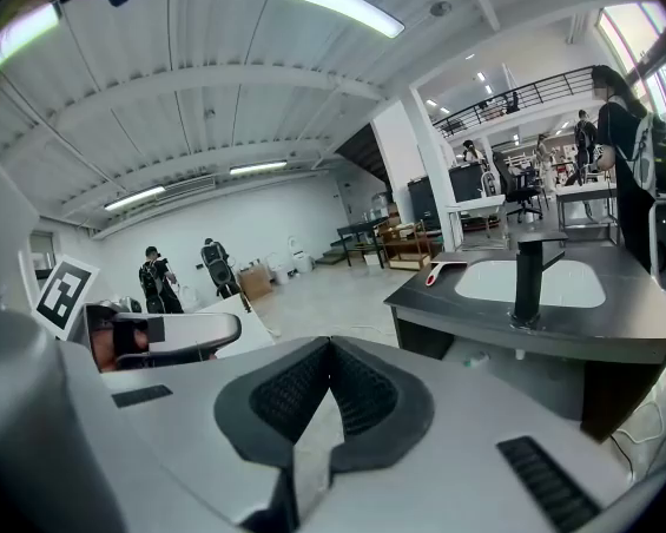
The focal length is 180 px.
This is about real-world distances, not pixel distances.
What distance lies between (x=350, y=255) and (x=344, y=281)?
66.13 inches

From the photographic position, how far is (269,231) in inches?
175.72

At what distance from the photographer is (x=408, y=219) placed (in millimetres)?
3090

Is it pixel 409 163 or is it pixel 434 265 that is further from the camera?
pixel 409 163

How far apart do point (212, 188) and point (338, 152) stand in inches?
121.26

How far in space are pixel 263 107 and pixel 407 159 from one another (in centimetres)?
267.3

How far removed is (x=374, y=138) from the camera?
10.580 ft

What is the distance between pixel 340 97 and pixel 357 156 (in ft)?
6.332

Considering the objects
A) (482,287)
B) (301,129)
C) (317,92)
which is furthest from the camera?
(301,129)

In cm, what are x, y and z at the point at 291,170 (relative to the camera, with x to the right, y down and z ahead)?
(-115.6, -266.8, 449.1)

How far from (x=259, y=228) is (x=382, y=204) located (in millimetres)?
3193

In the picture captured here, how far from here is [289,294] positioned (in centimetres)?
337.0

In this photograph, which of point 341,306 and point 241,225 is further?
point 241,225

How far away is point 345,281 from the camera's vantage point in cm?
313.2

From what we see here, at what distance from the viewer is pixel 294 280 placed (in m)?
4.285

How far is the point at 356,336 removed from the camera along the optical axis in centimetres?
162.8

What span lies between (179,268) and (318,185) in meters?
4.341

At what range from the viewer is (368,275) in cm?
302.7

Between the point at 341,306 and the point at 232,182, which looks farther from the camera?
the point at 232,182

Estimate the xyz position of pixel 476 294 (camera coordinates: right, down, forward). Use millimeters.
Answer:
(412, 87, 435)

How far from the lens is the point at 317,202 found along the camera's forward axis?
16.706ft

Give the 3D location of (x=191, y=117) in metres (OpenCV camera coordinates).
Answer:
(-1.786, -1.826, 1.429)

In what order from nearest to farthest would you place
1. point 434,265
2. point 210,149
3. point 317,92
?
1. point 434,265
2. point 317,92
3. point 210,149
